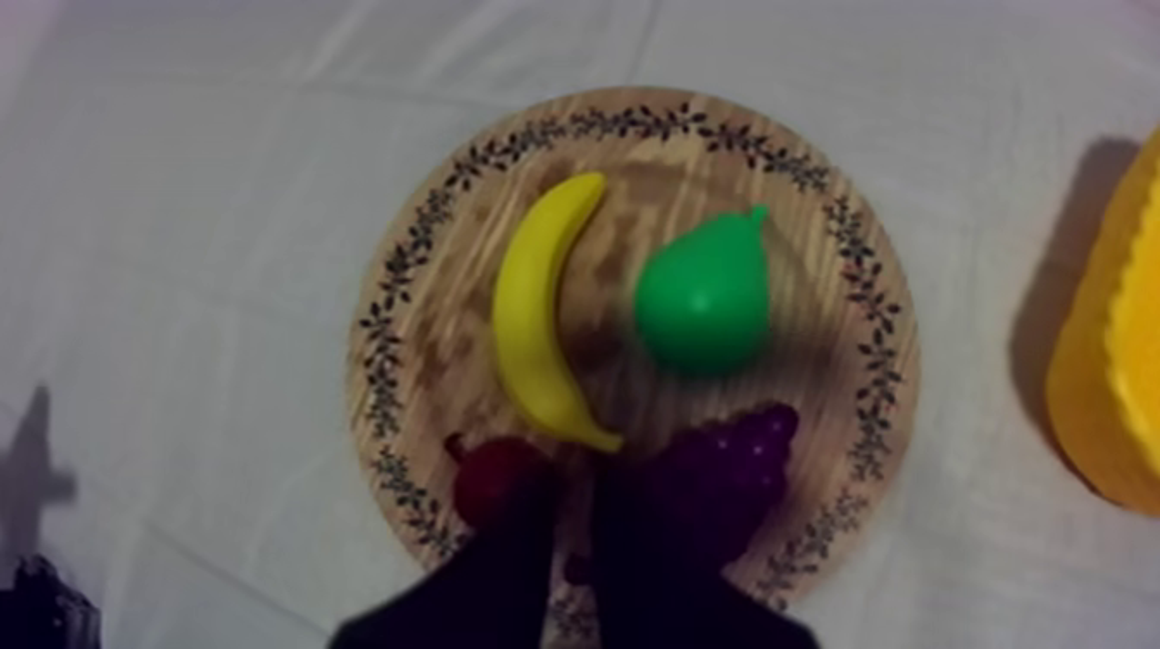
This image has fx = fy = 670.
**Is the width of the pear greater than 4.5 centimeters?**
Yes.

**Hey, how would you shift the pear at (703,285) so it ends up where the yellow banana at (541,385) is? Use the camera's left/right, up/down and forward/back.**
Left: 7.5 centimeters, down: 4.7 centimeters, forward: 2.0 centimeters.

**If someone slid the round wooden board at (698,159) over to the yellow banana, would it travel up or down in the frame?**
Down.

